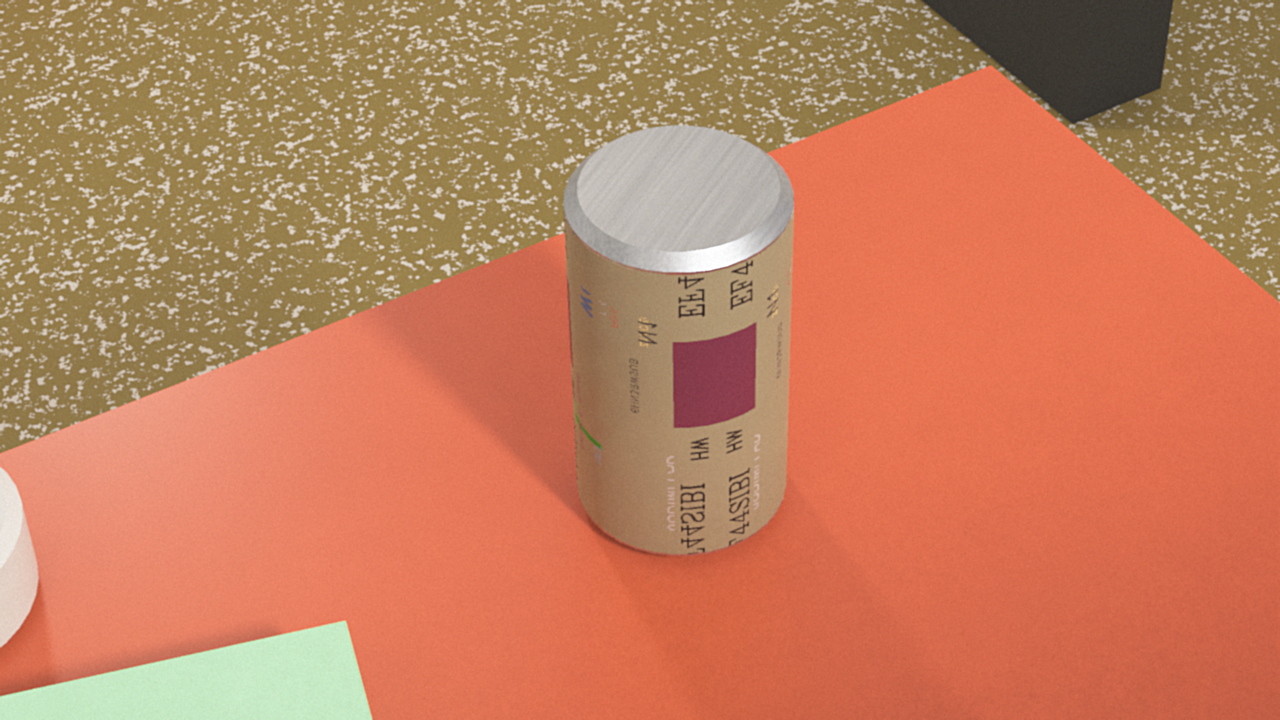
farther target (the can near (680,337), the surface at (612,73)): surface at (612,73)
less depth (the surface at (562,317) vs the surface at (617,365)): surface at (617,365)
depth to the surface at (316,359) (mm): 864
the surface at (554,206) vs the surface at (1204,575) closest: surface at (1204,575)
